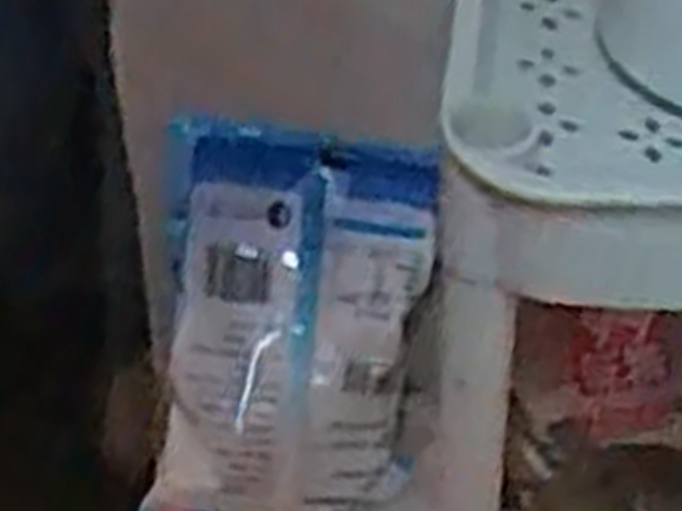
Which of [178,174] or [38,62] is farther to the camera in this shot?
[38,62]

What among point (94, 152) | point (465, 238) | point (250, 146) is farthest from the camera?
point (94, 152)

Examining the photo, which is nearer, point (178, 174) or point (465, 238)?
point (465, 238)

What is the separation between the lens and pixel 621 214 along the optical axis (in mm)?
335

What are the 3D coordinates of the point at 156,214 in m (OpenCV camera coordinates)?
(-0.071, -0.016, 0.615)

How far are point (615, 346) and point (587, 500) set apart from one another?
0.454 feet

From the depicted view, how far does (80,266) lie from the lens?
1.674m

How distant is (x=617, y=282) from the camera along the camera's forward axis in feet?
1.153

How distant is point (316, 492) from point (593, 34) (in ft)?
0.860

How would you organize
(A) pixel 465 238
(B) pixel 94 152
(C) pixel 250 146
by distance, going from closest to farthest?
(A) pixel 465 238
(C) pixel 250 146
(B) pixel 94 152

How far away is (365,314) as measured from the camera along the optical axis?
0.619 metres

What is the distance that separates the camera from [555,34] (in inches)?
17.07

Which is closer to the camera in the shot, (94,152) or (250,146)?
(250,146)

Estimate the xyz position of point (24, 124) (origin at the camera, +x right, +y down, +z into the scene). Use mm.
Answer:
(-328, -135, 1671)

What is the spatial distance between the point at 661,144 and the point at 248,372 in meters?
0.248

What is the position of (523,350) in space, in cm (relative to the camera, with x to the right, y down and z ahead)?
(7.4, 3.8, 63.3)

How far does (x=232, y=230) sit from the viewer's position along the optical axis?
625 millimetres

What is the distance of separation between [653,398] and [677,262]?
312 mm

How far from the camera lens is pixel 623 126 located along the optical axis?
1.343 feet

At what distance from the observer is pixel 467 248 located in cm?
35.5

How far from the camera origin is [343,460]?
62.4 cm

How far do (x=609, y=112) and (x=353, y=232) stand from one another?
0.215 metres

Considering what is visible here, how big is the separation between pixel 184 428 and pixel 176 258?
0.220 ft
